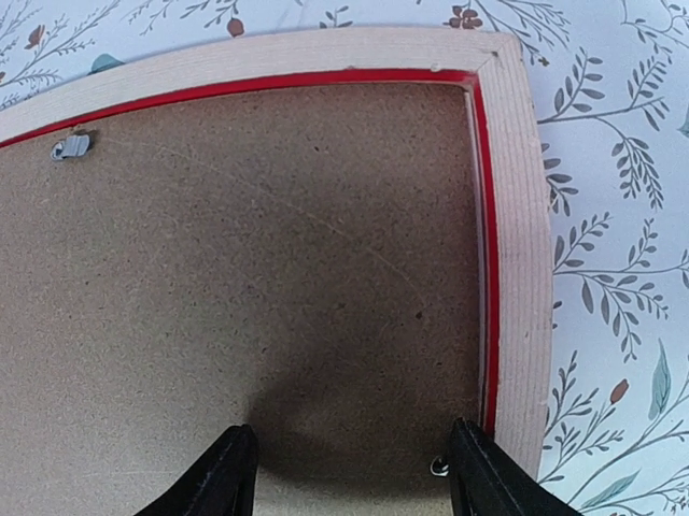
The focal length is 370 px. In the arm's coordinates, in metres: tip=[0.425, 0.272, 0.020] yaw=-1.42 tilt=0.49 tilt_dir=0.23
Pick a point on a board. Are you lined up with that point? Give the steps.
Board: pixel (269, 246)
Going straight down, the gripper lands at: (351, 440)
Gap right in the image ~ -0.021 m
Gap up in the image ~ 0.056 m
Image right, in the arm's axes = (cos(yaw), sin(yaw)) = (cos(-1.42), sin(-1.42)) = (0.150, -0.989)
Image up, in the arm's axes = (-sin(yaw), cos(yaw)) = (0.989, 0.150)
Move = gap right * image right + gap up * image up = -0.021 * (0.150, -0.989) + 0.056 * (0.989, 0.150) = (0.052, 0.029) m
Goal = tip + move = (0.425, 0.272) + (0.052, 0.029) = (0.477, 0.301) m
Length of the move = sqrt(0.052**2 + 0.029**2) = 0.060 m
Lined up (within 0.02 m)? 0.060 >= 0.02, so no
